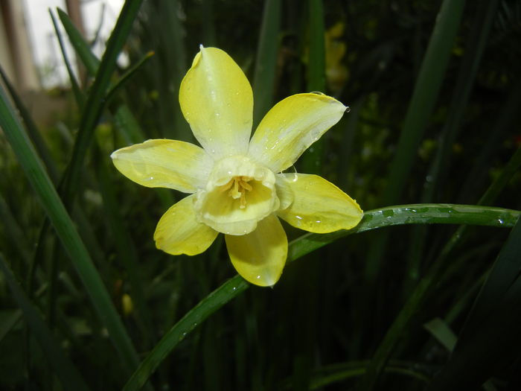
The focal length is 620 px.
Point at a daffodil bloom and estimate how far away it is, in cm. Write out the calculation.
Pixel: (240, 171)
Opposite edges: (180, 88), (312, 231)
Span in the image = √((312 - 180)² + (231 - 88)²) = 195 px
Real span ≈ 5.3 cm
Depth = focal length × real span / span in the image = 620 × 5.3 / 195 = 16.9 cm
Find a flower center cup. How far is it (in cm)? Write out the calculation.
Pixel: (237, 196)
Opposite edges: (202, 222), (270, 170)
Span in the image = √((270 - 202)² + (222 - 170)²) = 86 px
Real span ≈ 2.4 cm
Depth = focal length × real span / span in the image = 620 × 2.4 / 86 = 17.3 cm
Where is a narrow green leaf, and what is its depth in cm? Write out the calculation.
Pixel: (311, 246)
Opposite edges: (123, 389), (519, 213)
Span in the image = √((519 - 123)² + (389 - 213)²) = 433 px
Real span ≈ 11.9 cm
Depth = focal length × real span / span in the image = 620 × 11.9 / 433 = 17.0 cm
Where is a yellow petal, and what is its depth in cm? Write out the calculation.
Pixel: (218, 103)
Opposite edges: (206, 48), (228, 154)
Span in the image = √((228 - 206)² + (154 - 48)²) = 108 px
Real span ≈ 3.0 cm
Depth = focal length × real span / span in the image = 620 × 3.0 / 108 = 17.2 cm
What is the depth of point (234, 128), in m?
0.172
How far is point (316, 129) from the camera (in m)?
0.167
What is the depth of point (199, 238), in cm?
17.2
